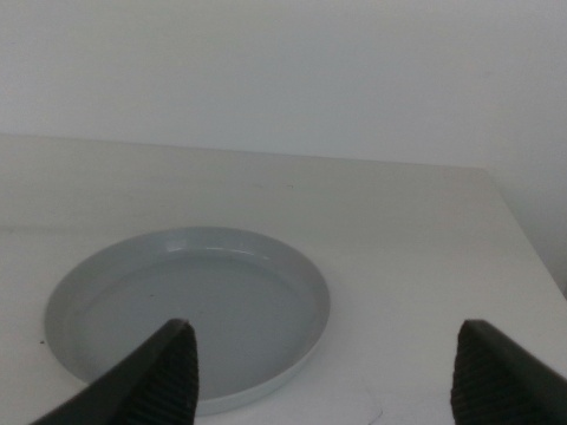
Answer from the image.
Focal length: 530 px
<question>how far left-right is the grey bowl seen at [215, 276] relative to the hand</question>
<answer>Left 0.076 metres</answer>
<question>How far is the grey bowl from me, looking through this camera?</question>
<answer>~0.422 metres</answer>
